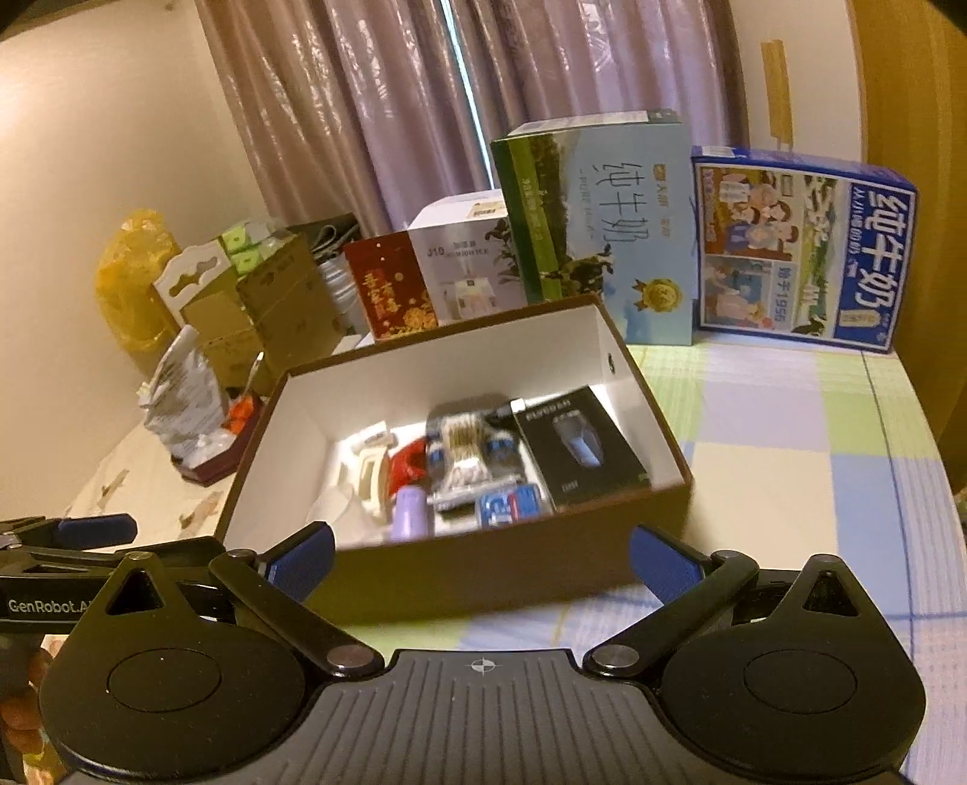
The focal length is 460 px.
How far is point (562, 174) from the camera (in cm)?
41.4
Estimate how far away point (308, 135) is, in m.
1.378
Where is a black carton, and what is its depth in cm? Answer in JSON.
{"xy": [584, 447], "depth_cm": 37.8}
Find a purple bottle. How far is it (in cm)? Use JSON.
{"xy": [411, 514], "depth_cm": 39.4}
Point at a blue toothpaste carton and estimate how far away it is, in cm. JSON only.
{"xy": [511, 505], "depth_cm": 37.0}
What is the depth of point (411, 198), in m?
1.430
